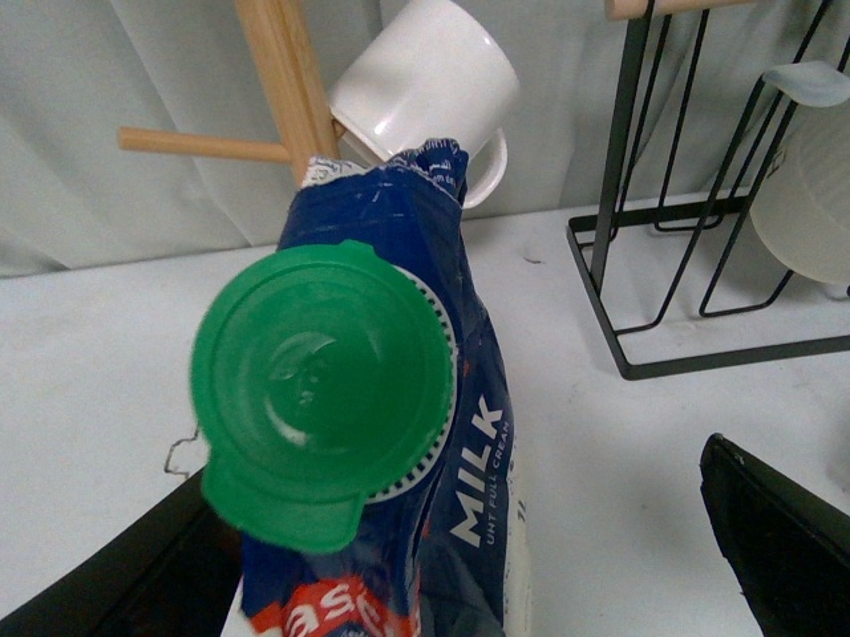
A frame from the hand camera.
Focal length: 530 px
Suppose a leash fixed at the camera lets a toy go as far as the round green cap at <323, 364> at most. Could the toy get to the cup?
no

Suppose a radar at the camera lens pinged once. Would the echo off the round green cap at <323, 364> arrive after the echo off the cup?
no

